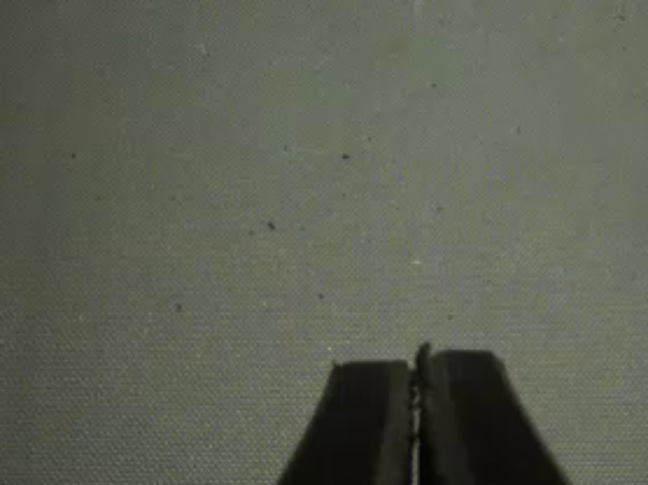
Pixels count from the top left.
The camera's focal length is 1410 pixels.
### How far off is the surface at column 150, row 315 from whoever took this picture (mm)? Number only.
262

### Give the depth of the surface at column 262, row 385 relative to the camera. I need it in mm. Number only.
256

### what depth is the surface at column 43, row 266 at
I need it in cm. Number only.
27

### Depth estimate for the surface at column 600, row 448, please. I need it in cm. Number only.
25

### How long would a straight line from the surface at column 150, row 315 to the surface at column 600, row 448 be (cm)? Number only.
9

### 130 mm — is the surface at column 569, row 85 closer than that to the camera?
No.

